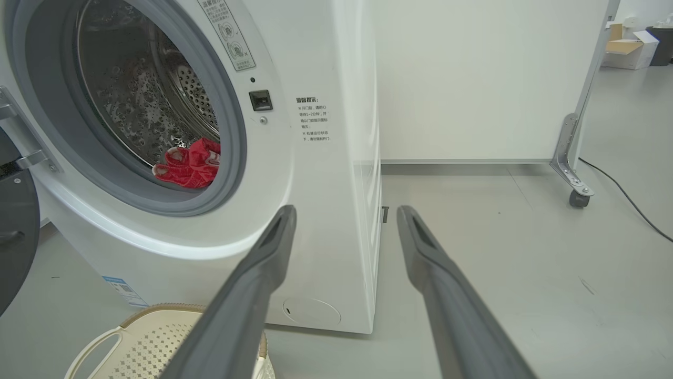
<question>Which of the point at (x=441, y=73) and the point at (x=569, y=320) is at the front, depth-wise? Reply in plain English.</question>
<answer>Looks like the point at (x=569, y=320).</answer>
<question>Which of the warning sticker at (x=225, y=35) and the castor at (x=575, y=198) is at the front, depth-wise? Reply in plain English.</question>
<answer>Looks like the warning sticker.</answer>
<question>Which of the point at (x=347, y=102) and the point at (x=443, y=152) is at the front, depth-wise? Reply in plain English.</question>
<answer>Looks like the point at (x=347, y=102).</answer>
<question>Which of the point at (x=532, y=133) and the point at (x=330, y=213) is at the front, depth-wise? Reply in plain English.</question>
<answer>Looks like the point at (x=330, y=213).</answer>
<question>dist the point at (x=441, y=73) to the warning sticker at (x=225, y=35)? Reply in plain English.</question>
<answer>I get 64.1 centimetres.</answer>
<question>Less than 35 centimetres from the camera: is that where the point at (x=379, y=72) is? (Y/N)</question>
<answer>N</answer>
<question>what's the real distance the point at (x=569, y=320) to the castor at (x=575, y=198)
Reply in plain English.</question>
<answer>approx 39.6 centimetres</answer>
